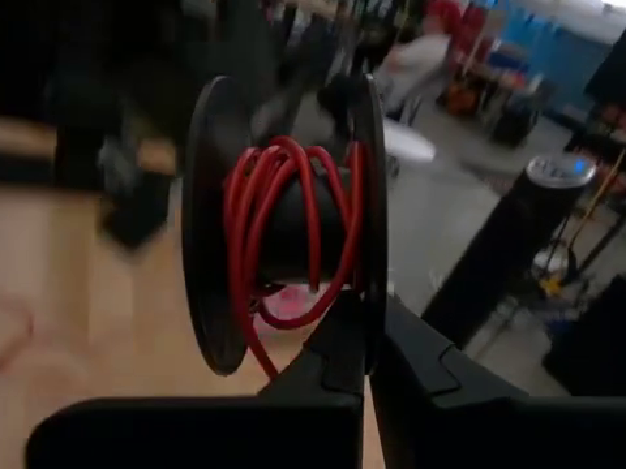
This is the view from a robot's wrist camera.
- pixel 561,57 depth value: 15.1 ft
- the black spool at 282,261 depth value: 0.4 ft
- pixel 270,209 depth value: 0.4 ft
- pixel 7,263 depth value: 1.5 ft
